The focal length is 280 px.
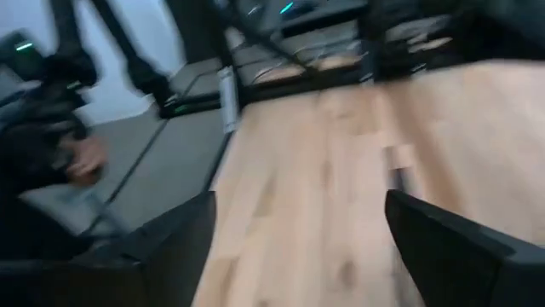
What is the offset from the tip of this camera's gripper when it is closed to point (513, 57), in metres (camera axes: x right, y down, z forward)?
(0.165, -0.091, 0.095)

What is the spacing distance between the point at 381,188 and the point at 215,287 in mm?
282

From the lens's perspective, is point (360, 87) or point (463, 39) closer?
point (463, 39)

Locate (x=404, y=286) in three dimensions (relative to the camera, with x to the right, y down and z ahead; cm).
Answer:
(14.1, 14.8, 30.7)

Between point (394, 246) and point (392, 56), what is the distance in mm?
431

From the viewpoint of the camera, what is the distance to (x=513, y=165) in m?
0.384

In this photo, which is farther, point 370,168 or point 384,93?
point 384,93

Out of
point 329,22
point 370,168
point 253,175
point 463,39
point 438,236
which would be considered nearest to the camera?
point 438,236

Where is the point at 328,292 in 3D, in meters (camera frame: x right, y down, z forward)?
(0.061, 0.168, 0.336)

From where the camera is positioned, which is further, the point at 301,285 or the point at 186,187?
the point at 186,187

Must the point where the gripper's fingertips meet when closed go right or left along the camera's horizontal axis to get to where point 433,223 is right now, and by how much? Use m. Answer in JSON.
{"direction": "right", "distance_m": 0.033}

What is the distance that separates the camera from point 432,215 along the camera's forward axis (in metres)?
0.080

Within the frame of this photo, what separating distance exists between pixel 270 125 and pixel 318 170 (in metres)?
0.192

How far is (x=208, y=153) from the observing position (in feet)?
2.054

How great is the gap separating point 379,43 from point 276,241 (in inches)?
18.26

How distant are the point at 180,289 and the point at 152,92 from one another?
30.62 inches

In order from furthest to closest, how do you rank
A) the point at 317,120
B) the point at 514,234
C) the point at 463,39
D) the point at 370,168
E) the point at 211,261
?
1. the point at 317,120
2. the point at 370,168
3. the point at 211,261
4. the point at 514,234
5. the point at 463,39

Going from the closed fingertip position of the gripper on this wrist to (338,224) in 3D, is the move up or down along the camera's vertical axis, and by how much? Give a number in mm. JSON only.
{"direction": "down", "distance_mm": 83}

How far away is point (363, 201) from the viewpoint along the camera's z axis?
0.413 m

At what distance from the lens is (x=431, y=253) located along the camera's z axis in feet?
0.258

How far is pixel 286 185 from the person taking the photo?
0.484m

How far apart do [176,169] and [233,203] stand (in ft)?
0.671

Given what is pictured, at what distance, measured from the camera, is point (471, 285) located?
2.57 inches

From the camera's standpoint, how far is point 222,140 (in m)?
0.644

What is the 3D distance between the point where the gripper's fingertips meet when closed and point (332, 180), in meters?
0.362

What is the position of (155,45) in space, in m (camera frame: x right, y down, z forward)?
(-1.348, -1.191, 3.022)

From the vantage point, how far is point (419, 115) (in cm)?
51.3
